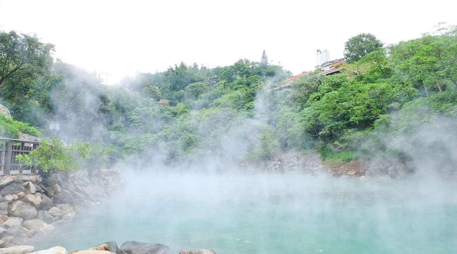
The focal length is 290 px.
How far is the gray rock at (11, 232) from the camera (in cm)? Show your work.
Opposite edges: (0, 230), (19, 230)
Physical size ~ 34.6 cm
Size in the image = 19 - 0 = 19 px
Depth = focal length * physical size / size in the image = 290 * 34.6 / 19 = 528.1 cm
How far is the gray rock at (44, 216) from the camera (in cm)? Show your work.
Opposite edges: (37, 213), (53, 219)
Physical size ~ 38.6 cm
Size in the image = sqrt((53 - 37)**2 + (219 - 213)**2) = 17 px
Depth = focal length * physical size / size in the image = 290 * 38.6 / 17 = 658.5 cm
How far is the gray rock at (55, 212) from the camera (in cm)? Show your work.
Opposite edges: (50, 208), (61, 216)
Physical size ~ 31.7 cm
Size in the image = sqrt((61 - 50)**2 + (216 - 208)**2) = 14 px
Depth = focal length * physical size / size in the image = 290 * 31.7 / 14 = 656.6 cm
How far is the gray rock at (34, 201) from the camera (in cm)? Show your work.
Opposite edges: (25, 195), (40, 204)
Physical size ~ 37.1 cm
Size in the image = sqrt((40 - 25)**2 + (204 - 195)**2) = 17 px
Depth = focal length * physical size / size in the image = 290 * 37.1 / 17 = 632.9 cm
